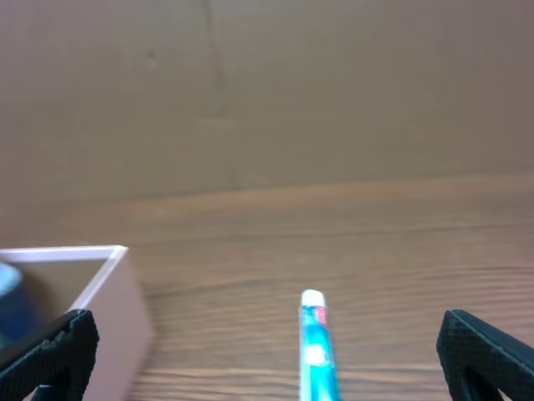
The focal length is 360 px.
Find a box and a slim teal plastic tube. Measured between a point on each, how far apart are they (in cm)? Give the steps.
Box: at (79, 277), depth ~ 32.9 cm
Slim teal plastic tube: at (318, 382), depth ~ 26.7 cm
Gap in the image plane ~ 21.9 cm
Depth gap = 32.9 - 26.7 = 6.2 cm
Distance = sqrt(gap in the image plane**2 + depth gap**2) = sqrt(21.9**2 + 6.2**2) = 22.8 cm
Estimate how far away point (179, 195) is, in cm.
65.7
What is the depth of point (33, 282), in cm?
33.8
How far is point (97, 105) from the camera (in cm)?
59.5
